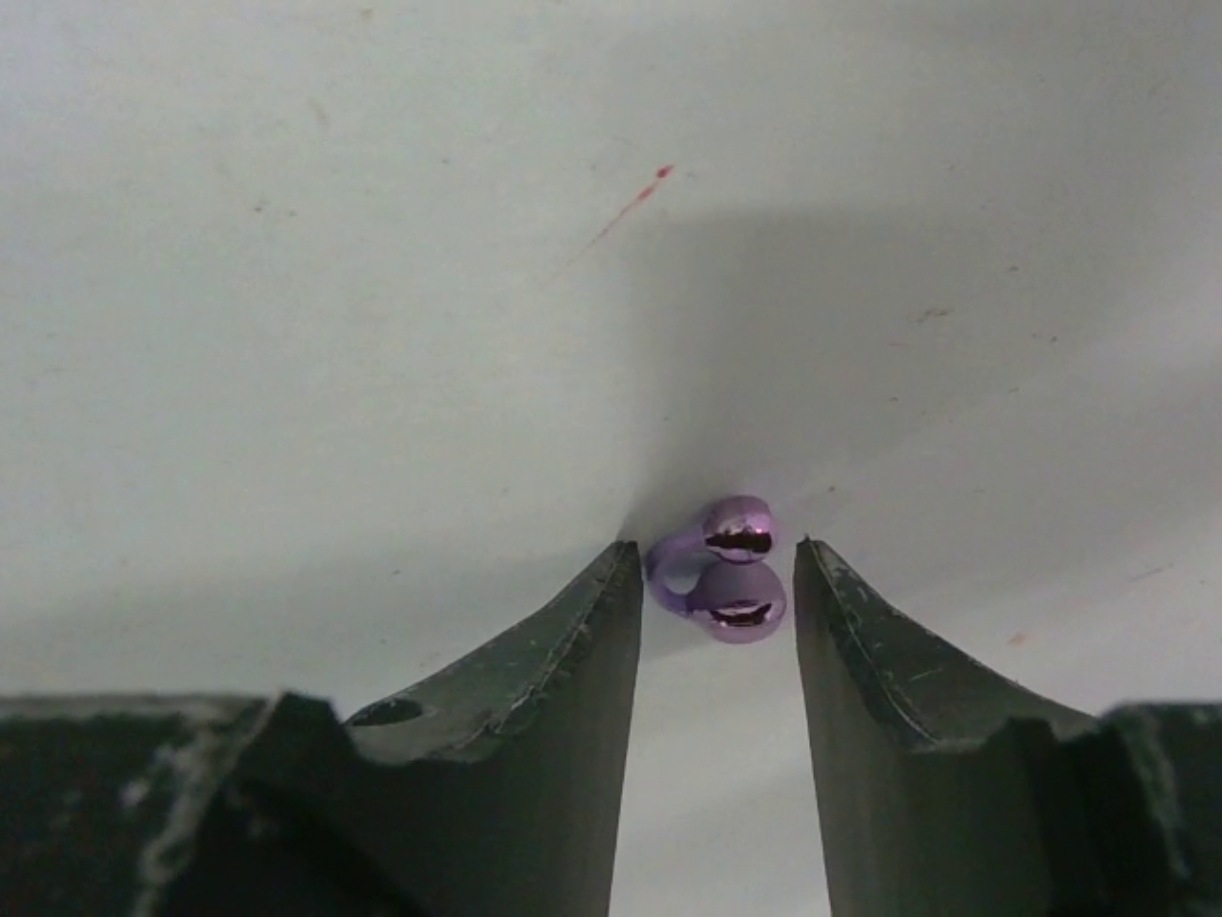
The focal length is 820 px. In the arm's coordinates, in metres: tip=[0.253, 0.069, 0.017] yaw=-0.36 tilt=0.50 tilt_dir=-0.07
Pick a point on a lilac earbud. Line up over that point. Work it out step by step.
Lilac earbud: at (736, 602)
Going straight down, the gripper lands at: (706, 544)
Offset right in the picture ≈ 0.003 m
Offset up in the picture ≈ -0.010 m
Picture right, in the arm's axes = (cos(yaw), sin(yaw)) = (cos(-0.36), sin(-0.36)) = (0.936, -0.352)
Picture up, in the arm's axes = (-sin(yaw), cos(yaw)) = (0.352, 0.936)
Move = offset right · picture right + offset up · picture up = 0.003 · (0.936, -0.352) + (-0.010) · (0.352, 0.936) = (-0.001, -0.010) m
Goal = tip + move = (0.253, 0.069) + (-0.001, -0.010) = (0.252, 0.059) m
Distance to move = √((-0.001)² + (-0.010)²) = 0.010 m
Lined up already (within 0.02 m)? 0.010 < 0.02, so yes
